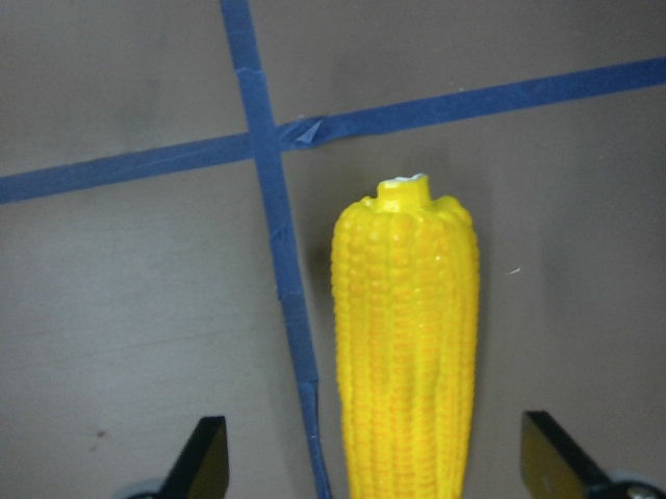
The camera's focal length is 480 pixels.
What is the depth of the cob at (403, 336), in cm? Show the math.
True span ≈ 5.0 cm
Endpoints: (335, 336), (478, 336)
Apparent span = 478 − 335 = 143 px
Depth = focal length × true span ÷ apparent span = 480 × 5.0 ÷ 143 = 16.8 cm
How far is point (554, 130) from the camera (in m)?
0.187
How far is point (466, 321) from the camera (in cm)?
16.3
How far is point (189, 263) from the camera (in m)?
0.193
